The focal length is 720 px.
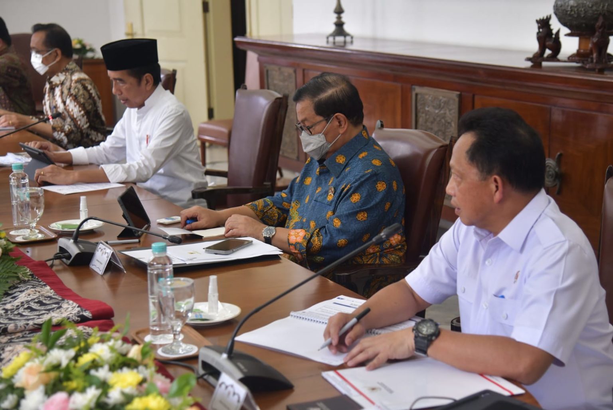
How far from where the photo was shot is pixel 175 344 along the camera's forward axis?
1.32 meters

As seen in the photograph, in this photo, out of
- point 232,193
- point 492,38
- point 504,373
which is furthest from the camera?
point 492,38

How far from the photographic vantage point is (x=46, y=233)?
214cm

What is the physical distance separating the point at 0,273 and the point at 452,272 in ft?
3.37

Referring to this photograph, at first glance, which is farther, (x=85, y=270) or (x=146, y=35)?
(x=146, y=35)

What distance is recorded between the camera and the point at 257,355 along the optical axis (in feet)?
4.30

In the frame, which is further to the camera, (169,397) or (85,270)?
(85,270)

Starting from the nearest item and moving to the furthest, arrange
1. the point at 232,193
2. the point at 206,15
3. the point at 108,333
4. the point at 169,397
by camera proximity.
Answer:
the point at 169,397 → the point at 108,333 → the point at 232,193 → the point at 206,15

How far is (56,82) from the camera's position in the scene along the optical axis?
12.2 ft

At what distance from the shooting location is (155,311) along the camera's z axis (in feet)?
4.35

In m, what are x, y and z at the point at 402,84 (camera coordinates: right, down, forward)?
(0.53, -0.67, 3.99)

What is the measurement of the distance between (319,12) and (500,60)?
2643 mm

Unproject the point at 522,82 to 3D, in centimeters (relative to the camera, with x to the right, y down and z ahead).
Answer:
(93, -53, 312)

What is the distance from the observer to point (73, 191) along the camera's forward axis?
267 centimetres

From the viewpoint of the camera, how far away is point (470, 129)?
1390 mm

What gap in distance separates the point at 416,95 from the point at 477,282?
2.54 m

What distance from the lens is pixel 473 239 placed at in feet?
4.92

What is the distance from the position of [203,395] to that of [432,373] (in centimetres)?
39

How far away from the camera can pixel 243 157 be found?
10.2 ft

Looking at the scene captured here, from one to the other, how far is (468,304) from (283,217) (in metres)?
1.10

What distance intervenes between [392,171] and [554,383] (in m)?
0.90

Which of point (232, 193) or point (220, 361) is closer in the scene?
point (220, 361)

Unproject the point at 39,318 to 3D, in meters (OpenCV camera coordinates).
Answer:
(-0.52, 0.22, 1.42)
